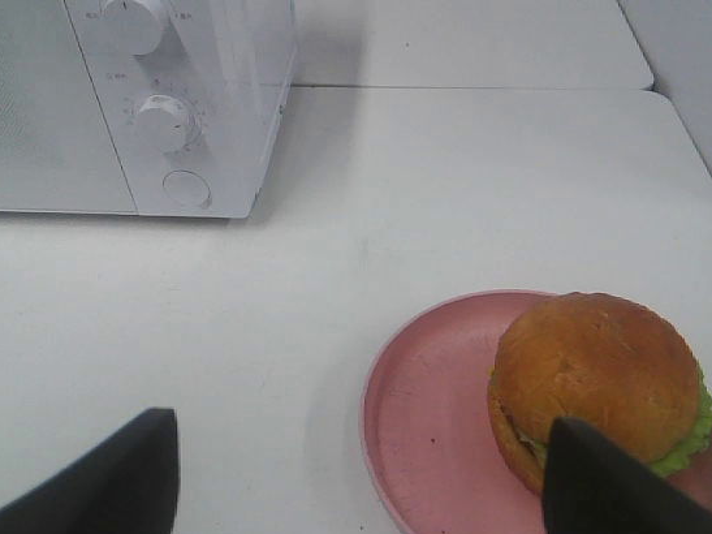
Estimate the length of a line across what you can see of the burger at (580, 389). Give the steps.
True size ≈ 11.6 cm
Edges: (488, 402), (703, 374)
Size in the image = sqrt((703 - 488)^2 + (402 - 374)^2) = 217 px
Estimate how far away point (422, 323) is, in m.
0.437
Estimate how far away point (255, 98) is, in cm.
52.4
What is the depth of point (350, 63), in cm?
72.2
